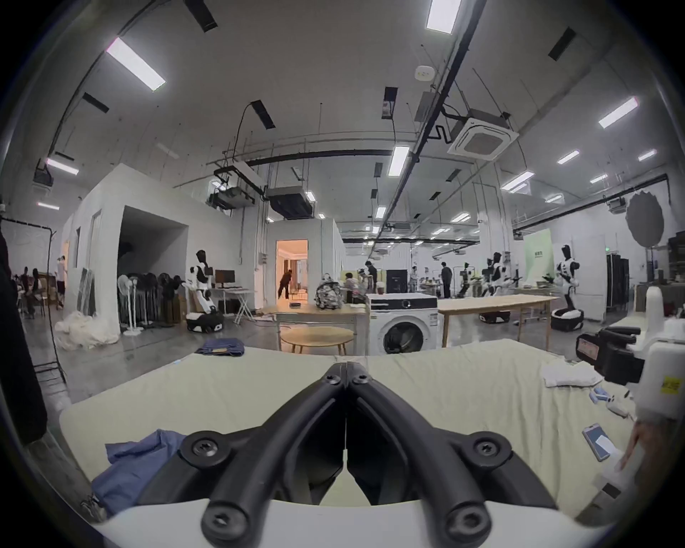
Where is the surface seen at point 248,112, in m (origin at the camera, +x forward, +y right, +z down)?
(3.839, -2.466, -4.244)

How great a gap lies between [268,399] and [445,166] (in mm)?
8375

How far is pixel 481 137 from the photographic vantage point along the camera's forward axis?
227.5 centimetres

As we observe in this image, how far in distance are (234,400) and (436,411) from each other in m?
0.776

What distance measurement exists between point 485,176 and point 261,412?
8.380 m

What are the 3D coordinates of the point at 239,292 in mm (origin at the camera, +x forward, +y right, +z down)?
(5091, -2812, 472)

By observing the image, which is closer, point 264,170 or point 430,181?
point 264,170

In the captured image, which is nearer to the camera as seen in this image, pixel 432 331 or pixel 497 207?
pixel 432 331

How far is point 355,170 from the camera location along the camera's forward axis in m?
7.372

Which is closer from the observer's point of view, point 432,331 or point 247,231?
point 432,331

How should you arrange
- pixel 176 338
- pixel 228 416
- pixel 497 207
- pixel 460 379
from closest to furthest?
pixel 228 416 < pixel 460 379 < pixel 176 338 < pixel 497 207

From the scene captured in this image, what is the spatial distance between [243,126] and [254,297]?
16.985 feet

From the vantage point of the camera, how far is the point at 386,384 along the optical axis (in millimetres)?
842

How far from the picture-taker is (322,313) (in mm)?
1746

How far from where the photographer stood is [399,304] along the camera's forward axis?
1.634m

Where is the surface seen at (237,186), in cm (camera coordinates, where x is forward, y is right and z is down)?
(535.7, -326.9, -274.1)

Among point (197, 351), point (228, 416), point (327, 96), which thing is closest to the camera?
point (228, 416)

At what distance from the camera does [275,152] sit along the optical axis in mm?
5561

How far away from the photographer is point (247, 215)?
20.210 ft

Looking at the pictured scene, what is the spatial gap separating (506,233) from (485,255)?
107.7 centimetres

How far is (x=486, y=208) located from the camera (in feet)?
18.524

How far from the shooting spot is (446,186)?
7.684 m

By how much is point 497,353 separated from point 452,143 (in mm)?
3369
